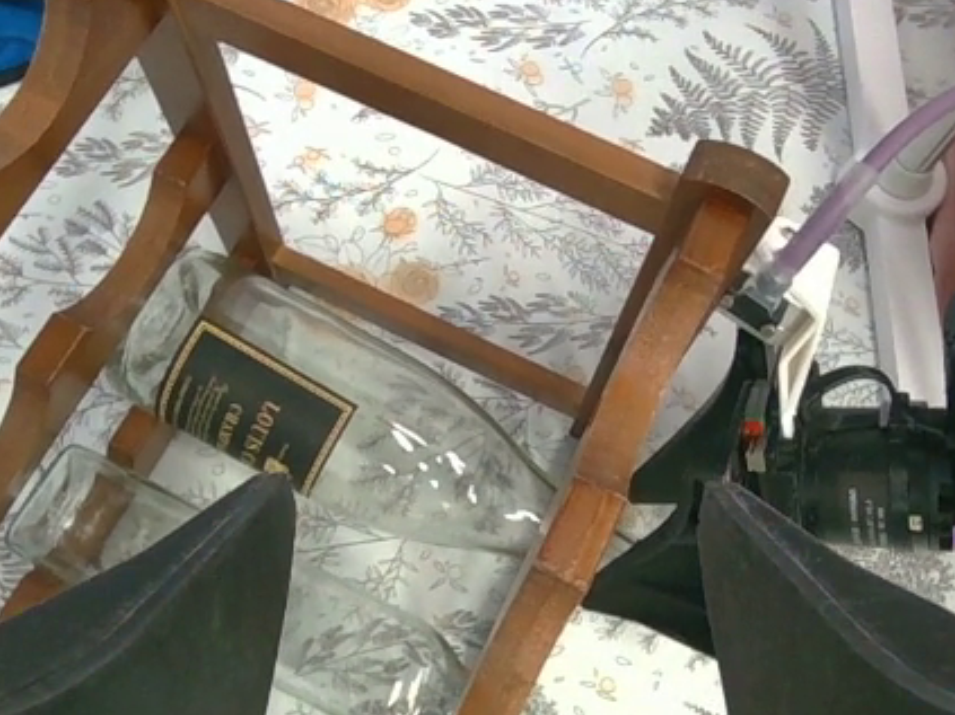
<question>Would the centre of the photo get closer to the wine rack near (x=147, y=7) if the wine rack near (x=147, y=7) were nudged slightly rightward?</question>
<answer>Yes</answer>
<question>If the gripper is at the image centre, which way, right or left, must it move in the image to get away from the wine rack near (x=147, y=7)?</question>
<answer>Right</answer>
